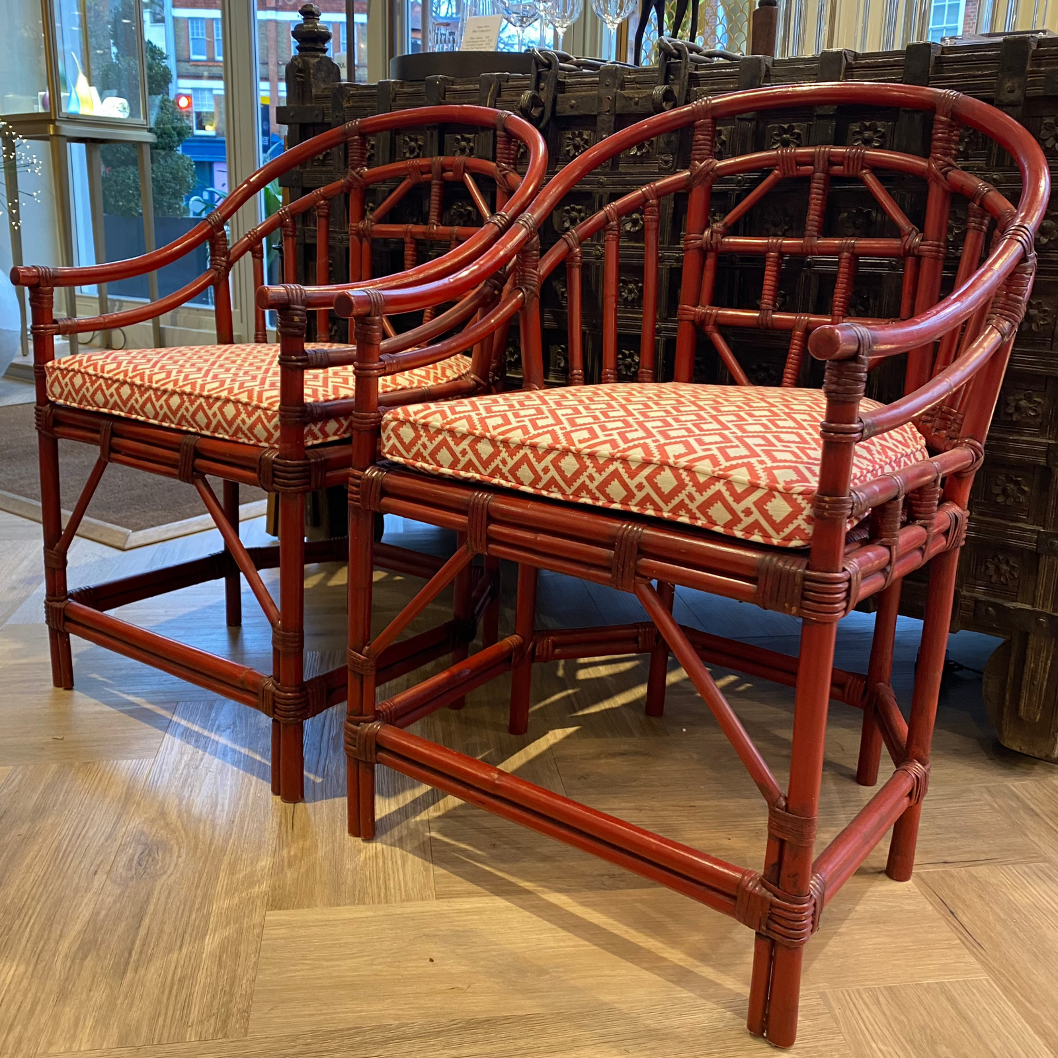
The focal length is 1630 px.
- How far does the camera sit from the red bamboo pole seen at (710, 694)?
(A) 2.73 metres
(B) 1.51 metres
- (B)
- How far does the camera sit from the curved rattan chair back seen at (780, 246)?
(A) 1.07 metres
(B) 1.93 metres
- (B)
- How far does the camera sit from the seat cushion seen at (649, 449)?
(A) 1.53 metres
(B) 0.74 metres
(C) 3.14 metres
(D) 6.45 metres
- (A)
- How far does the camera sit from the spot at pixel (1018, 621)?
(A) 0.91 metres
(B) 1.98 metres
(C) 0.20 metres
(D) 0.42 metres
- (B)
- How far does the camera sit from the spot at pixel (704, 113)?
(A) 1.26 metres
(B) 1.93 metres
- (B)
- How far does the camera sit from the spot at pixel (1014, 73)?
(A) 1.82 metres
(B) 3.51 metres
(C) 6.74 metres
(D) 12.94 metres
- (A)
- In this picture, how far from the camera is the spot at pixel (321, 731)?
(A) 2.10 metres
(B) 9.07 metres
(C) 4.37 metres
(D) 1.01 metres
- (A)
